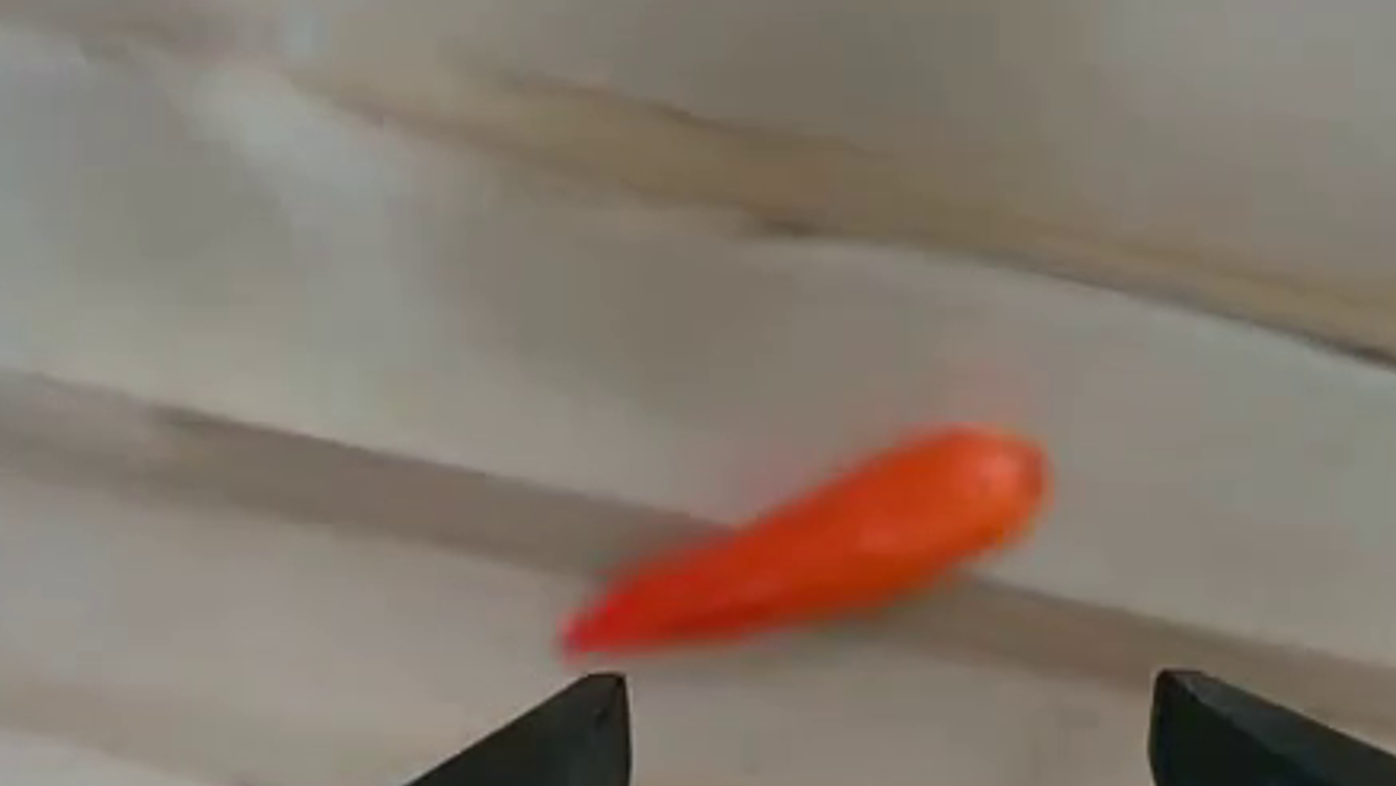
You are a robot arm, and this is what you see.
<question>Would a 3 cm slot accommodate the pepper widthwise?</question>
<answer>yep</answer>
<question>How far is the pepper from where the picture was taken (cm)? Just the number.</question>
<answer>11.1</answer>
